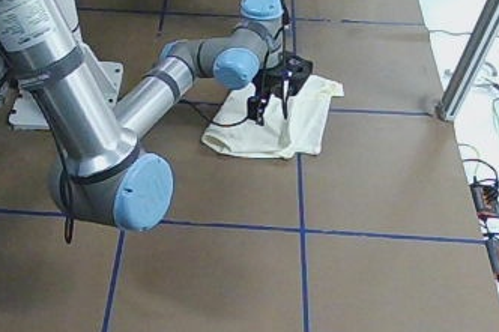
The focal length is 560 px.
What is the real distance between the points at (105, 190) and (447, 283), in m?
0.762
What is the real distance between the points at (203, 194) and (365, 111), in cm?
51.1
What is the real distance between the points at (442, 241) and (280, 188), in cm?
37.6
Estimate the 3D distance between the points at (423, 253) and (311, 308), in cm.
29.1
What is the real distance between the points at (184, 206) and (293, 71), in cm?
37.7
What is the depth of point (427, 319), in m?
1.113
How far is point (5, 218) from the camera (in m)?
1.256
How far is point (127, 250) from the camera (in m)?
1.202
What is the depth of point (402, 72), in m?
1.556
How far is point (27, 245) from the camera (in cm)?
121.3
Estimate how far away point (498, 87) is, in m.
1.654
